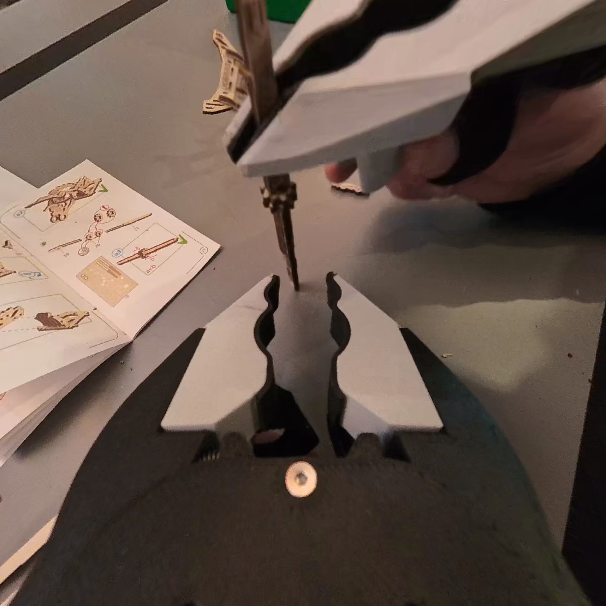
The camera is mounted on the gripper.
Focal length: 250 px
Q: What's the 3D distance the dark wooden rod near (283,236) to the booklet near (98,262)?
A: I get 160 mm.
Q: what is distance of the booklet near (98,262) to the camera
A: 188 mm or so.
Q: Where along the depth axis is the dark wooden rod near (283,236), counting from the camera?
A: I'd estimate 114 mm.
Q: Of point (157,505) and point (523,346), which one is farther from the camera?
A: Probably point (523,346).
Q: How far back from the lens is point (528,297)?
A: About 174 mm from the camera.
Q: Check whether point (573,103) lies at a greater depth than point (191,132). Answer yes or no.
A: no
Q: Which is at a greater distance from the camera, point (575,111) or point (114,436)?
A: Point (575,111), it's more distant.
